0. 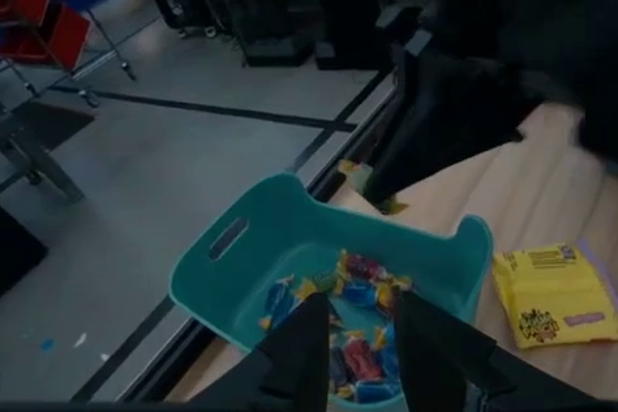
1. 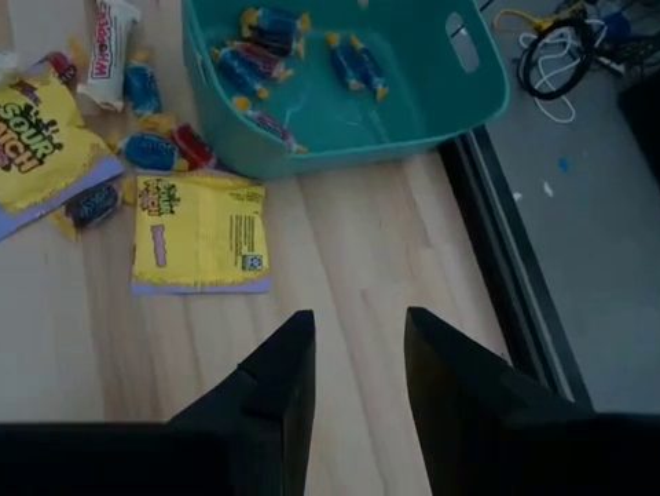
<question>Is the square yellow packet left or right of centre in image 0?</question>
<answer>Right</answer>
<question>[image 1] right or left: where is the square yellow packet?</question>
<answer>Left</answer>
